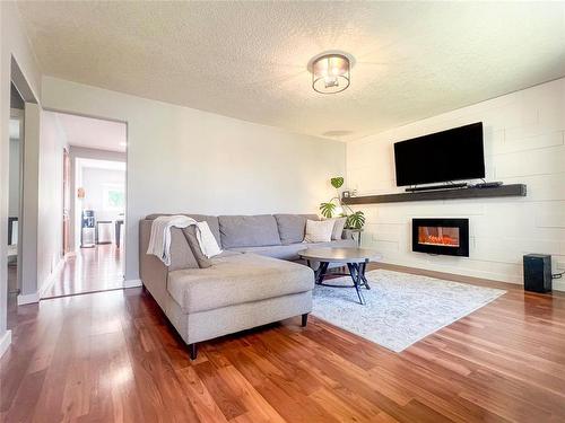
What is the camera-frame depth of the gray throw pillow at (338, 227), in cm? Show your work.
Edge pixels: (341, 217), (336, 240)
Real size across the view ≈ 37.5 cm
Size in the image = √((341 - 336)² + (240 - 217)²) = 24 px
Focal length ≈ 270 px
Depth = focal length · real size / size in the image = 270 · 37.5 / 24 = 421.9 cm
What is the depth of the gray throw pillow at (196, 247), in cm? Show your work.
Edge pixels: (186, 226), (207, 267)
Real size across the view ≈ 34.5 cm
Size in the image = √((207 - 186)² + (267 - 226)²) = 46 px
Depth = focal length · real size / size in the image = 270 · 34.5 / 46 = 202.5 cm
